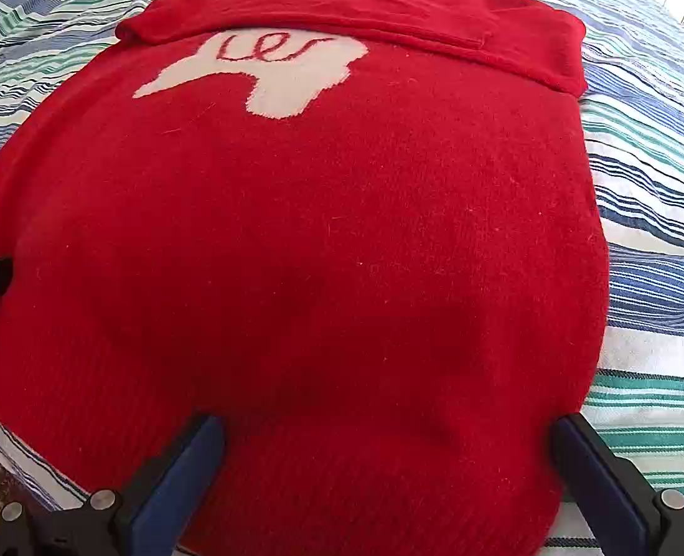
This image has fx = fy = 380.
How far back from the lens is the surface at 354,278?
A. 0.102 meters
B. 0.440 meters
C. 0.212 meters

A

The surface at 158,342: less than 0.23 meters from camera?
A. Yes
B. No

A

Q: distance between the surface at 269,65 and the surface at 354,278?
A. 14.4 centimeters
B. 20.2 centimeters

A

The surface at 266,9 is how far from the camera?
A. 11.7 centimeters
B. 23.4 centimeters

B

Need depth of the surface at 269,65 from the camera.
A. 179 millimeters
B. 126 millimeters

A

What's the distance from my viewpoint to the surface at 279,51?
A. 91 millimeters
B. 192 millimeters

B

